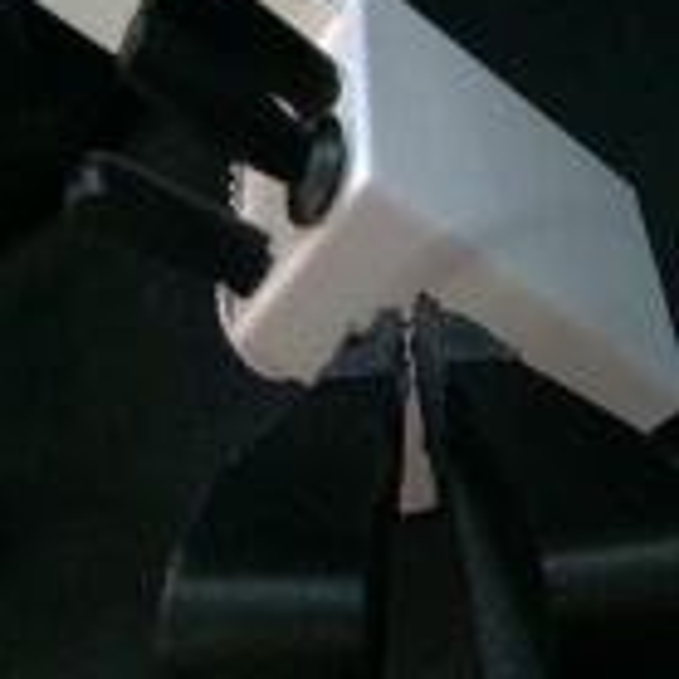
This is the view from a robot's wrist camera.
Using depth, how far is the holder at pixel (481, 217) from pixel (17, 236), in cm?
They're about 36.1 centimeters apart.
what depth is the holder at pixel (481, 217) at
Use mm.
Approximately 205 millimeters.
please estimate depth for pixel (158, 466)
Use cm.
34.6 centimeters, roughly.
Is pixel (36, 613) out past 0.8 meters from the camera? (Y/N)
N
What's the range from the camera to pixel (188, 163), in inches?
17.4 inches.
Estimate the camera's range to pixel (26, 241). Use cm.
Its depth is about 47.2 centimeters.
